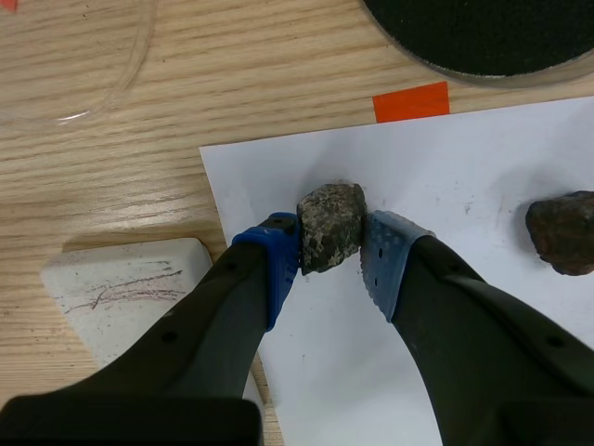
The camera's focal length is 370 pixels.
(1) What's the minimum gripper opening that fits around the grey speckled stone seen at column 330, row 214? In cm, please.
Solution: About 2.1cm.
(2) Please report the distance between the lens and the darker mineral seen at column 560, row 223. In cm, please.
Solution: About 9.9cm.
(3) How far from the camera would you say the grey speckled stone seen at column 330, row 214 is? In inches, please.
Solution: About 4.7in.
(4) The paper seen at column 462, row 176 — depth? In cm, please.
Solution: About 11.0cm.
